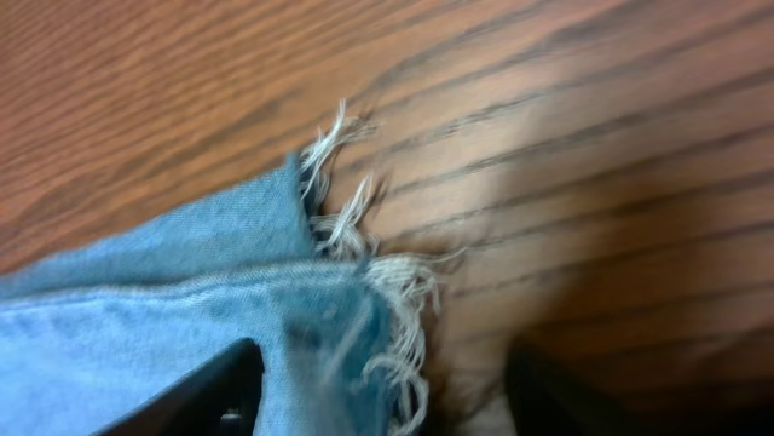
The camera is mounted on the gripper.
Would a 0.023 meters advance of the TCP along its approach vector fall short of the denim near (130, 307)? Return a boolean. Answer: True
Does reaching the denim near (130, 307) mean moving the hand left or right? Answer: Left
